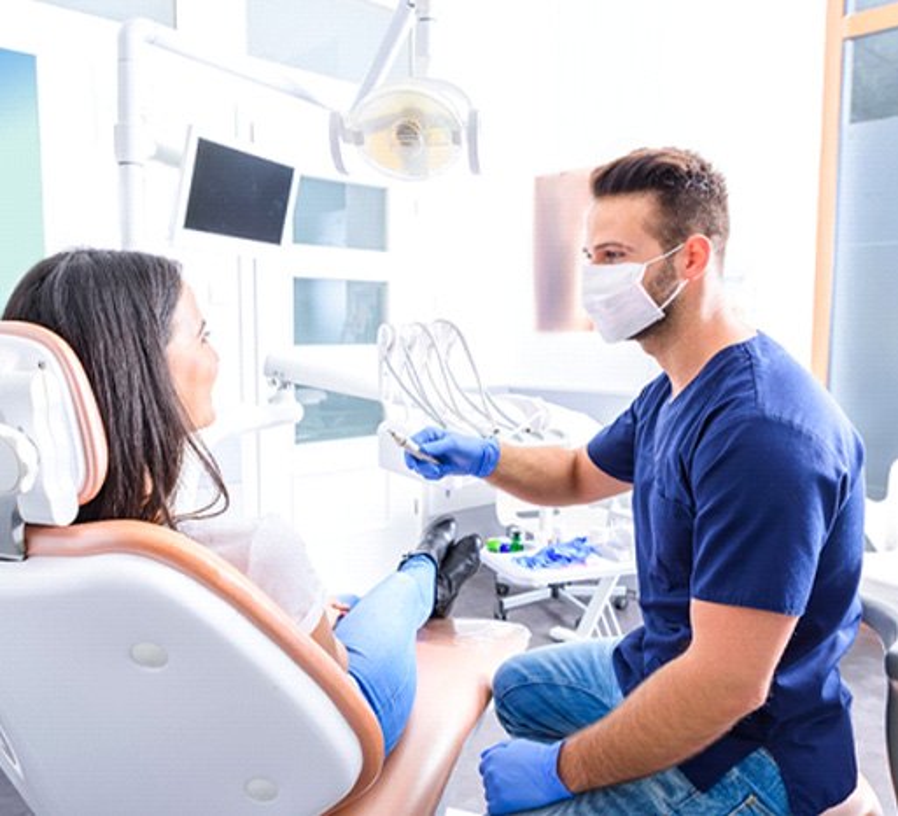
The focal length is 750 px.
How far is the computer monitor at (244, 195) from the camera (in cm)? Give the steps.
Endpoints: (182, 180), (293, 199)
Real span ≈ 24.8 cm
Span in pixels = √((293 − 182)² + (199 − 180)²) = 113 px
Distance = focal length × real span / span in pixels = 750 × 24.8 / 113 = 164.6 cm
